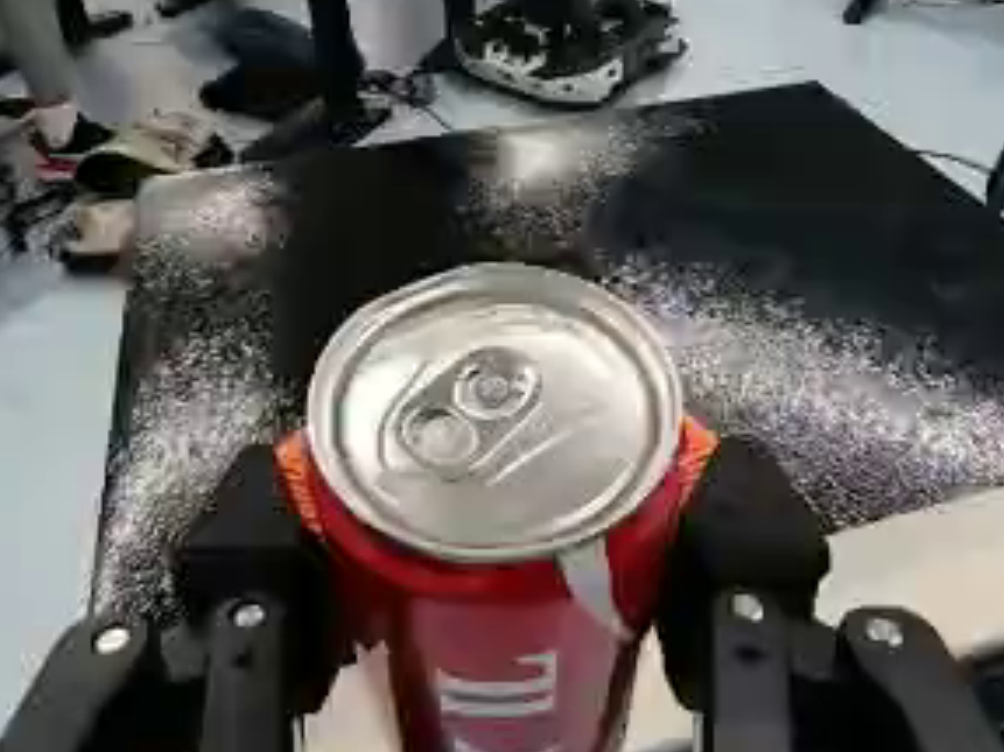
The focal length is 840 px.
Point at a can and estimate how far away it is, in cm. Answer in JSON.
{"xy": [519, 522], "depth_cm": 12.0}
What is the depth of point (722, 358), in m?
0.375
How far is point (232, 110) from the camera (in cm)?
236.0
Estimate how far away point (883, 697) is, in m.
0.114
